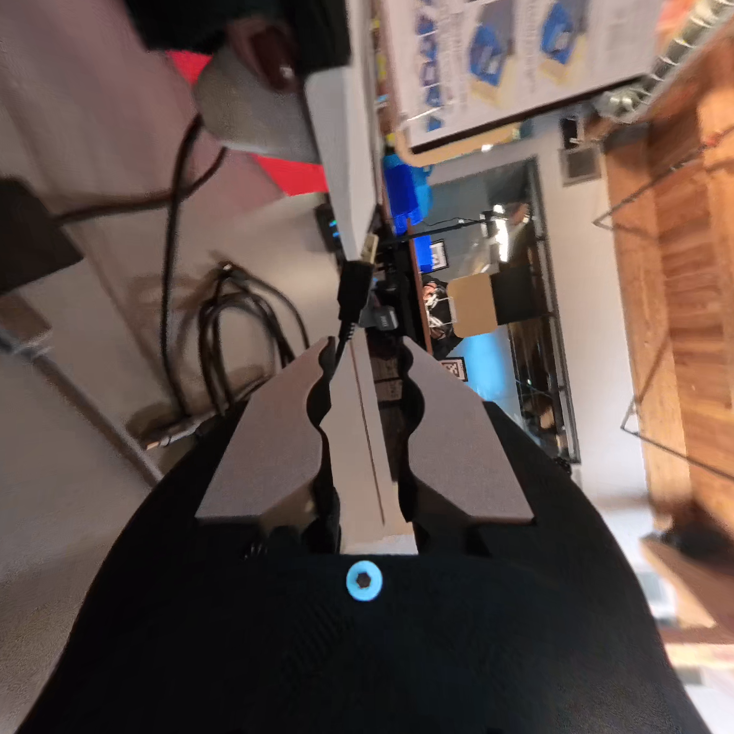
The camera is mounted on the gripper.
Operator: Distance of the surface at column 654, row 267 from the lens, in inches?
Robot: 131.4 in
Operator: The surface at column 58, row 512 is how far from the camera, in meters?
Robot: 0.119 m
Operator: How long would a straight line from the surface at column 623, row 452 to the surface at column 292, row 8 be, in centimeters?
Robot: 483.7 cm
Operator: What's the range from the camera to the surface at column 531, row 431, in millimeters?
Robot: 3925 mm
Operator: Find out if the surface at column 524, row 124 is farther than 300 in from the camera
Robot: No
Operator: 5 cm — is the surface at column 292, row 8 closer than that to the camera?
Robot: No
